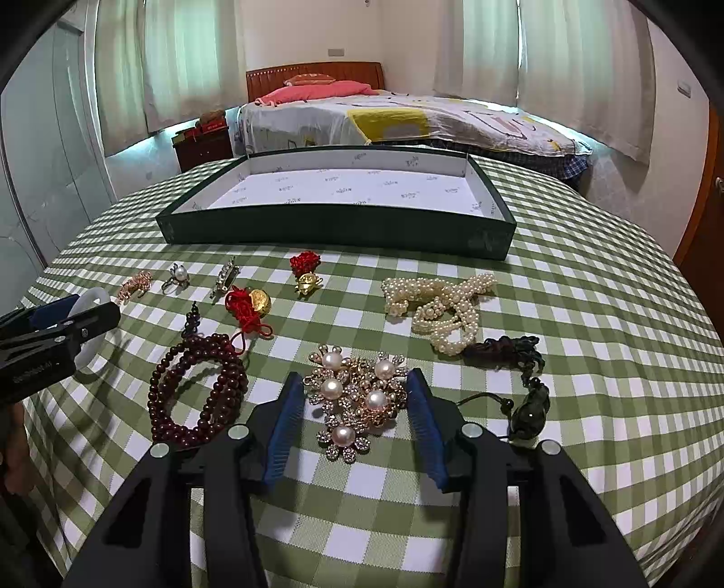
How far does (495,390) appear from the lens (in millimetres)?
122

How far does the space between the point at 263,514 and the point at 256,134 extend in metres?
1.73

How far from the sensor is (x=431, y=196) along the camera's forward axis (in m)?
0.28

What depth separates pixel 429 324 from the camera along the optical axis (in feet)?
0.49

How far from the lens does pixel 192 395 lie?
12.6cm

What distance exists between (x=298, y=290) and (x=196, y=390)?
0.09 metres

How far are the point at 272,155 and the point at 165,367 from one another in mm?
353

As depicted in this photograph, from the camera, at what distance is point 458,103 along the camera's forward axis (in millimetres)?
1118

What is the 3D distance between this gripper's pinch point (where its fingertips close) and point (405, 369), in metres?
0.03

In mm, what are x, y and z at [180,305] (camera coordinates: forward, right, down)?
(177, -127, -4)

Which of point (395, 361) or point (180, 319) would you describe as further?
point (180, 319)

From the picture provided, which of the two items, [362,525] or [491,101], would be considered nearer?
[362,525]

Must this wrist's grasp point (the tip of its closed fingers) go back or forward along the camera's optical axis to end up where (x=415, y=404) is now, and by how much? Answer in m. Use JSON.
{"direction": "back", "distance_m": 0.026}

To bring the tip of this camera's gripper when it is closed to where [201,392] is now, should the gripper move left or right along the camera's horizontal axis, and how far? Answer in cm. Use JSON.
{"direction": "left", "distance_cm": 8.2}

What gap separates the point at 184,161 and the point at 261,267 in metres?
2.19

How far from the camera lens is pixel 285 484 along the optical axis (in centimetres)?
9.7

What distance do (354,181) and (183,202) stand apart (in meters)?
0.21

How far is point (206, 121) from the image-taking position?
5.165 feet

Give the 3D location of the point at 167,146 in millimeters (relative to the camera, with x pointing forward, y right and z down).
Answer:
(1697, -1626, -1437)

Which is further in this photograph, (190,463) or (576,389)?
(576,389)

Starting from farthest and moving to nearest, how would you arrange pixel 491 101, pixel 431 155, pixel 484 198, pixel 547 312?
1. pixel 491 101
2. pixel 431 155
3. pixel 484 198
4. pixel 547 312

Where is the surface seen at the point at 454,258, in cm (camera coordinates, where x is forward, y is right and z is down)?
(19.9, 7.7, -4.0)

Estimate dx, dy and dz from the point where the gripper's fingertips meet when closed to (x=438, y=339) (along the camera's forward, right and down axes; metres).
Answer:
(0.010, 0.043, -0.022)

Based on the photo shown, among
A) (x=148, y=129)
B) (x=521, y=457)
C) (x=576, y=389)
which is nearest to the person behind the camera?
(x=521, y=457)

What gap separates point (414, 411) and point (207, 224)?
0.744 feet

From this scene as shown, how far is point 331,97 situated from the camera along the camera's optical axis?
5.391 feet

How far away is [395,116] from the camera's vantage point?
1.760 feet
